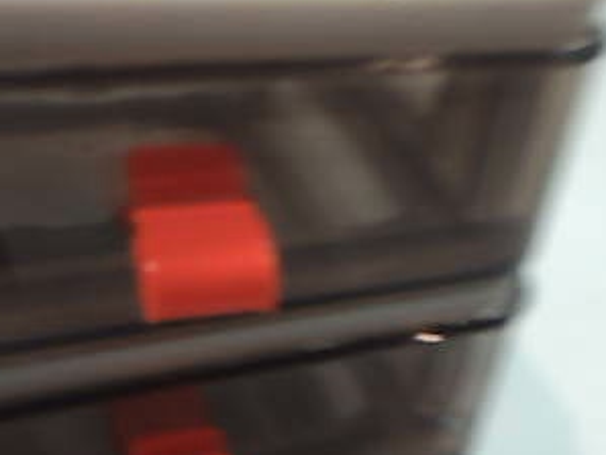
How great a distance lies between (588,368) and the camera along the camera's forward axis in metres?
0.297

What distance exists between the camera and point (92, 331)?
0.133m

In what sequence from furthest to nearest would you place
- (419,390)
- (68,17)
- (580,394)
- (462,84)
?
1. (580,394)
2. (419,390)
3. (462,84)
4. (68,17)

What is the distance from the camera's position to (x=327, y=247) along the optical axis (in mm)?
141

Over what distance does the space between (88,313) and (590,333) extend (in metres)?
0.224

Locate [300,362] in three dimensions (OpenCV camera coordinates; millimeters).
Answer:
(0, 22, 151)

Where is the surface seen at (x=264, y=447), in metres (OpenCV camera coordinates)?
(-0.007, 0.038, 0.160)

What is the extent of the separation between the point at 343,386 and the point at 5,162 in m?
0.071

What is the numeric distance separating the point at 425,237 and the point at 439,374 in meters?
0.032

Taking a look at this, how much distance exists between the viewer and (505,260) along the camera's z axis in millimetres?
155

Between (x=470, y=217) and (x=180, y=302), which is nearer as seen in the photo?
(x=180, y=302)

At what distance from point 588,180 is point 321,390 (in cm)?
27.6

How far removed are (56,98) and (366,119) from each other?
42 mm

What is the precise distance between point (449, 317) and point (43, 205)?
0.071m

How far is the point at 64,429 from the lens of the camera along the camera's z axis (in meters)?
0.141

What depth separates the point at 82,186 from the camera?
0.121 m

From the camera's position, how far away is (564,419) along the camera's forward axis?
27.7 centimetres

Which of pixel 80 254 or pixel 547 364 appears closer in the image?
pixel 80 254

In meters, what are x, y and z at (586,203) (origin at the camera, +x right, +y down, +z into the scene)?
(0.120, -0.010, 0.384)

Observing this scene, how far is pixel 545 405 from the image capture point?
11.06 inches

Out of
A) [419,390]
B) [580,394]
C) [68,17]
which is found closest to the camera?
[68,17]

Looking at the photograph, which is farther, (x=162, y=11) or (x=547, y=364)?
(x=547, y=364)

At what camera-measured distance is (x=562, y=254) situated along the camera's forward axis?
35.0 cm
